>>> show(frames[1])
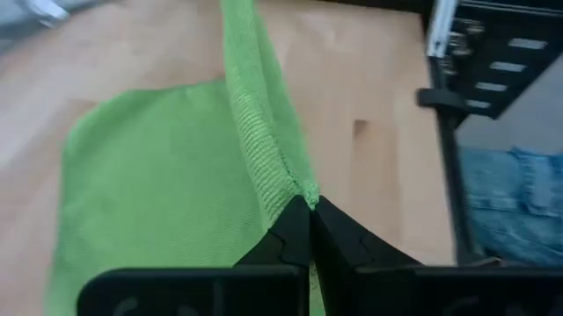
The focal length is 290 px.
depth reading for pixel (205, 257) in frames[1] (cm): 23
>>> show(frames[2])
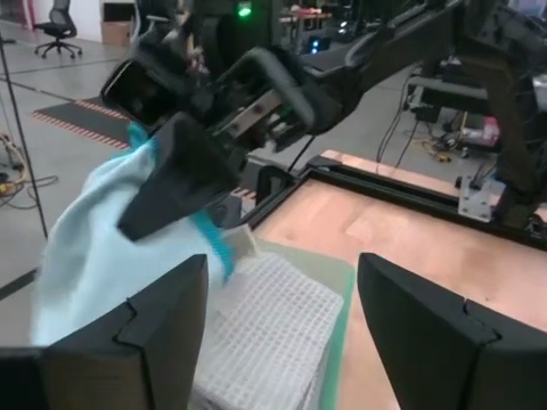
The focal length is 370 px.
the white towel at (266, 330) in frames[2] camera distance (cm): 30
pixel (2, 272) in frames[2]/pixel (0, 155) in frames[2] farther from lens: pixel (0, 155) in frames[2]
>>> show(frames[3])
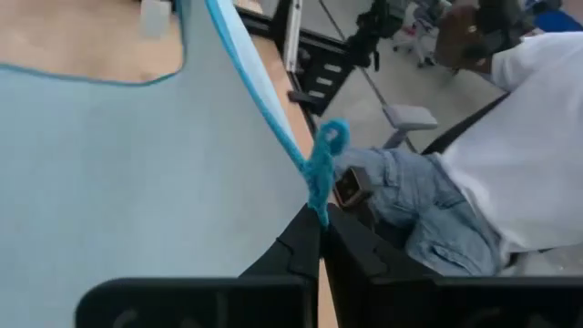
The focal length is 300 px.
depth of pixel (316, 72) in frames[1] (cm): 36
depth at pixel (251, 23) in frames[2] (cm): 27
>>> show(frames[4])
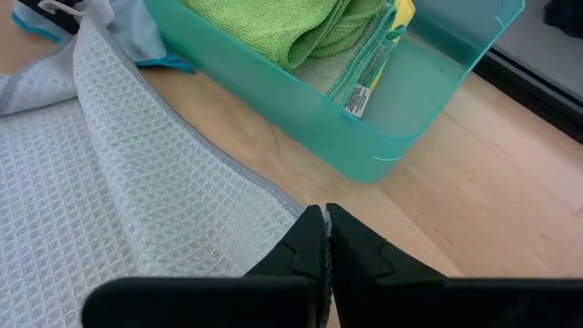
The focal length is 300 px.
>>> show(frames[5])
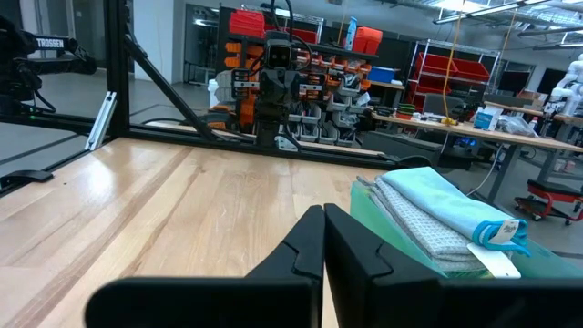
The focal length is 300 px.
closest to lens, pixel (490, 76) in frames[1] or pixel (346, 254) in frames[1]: pixel (346, 254) in frames[1]
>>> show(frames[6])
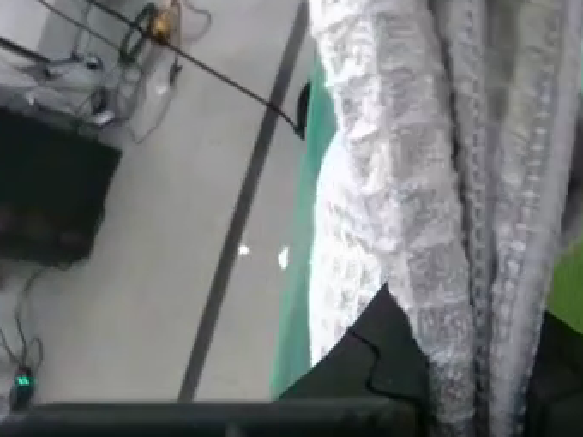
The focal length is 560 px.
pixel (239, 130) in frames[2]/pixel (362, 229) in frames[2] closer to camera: pixel (239, 130) in frames[2]
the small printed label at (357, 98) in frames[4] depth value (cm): 22
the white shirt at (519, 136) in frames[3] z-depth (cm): 80
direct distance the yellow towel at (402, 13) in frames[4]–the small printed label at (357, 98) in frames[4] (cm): 8
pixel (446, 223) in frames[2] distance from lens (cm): 67
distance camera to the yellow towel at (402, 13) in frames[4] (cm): 23
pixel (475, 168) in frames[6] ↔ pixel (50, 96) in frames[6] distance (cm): 289
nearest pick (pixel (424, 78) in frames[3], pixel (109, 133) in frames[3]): pixel (109, 133) in frames[3]
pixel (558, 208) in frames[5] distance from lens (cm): 271
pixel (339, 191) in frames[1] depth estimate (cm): 27
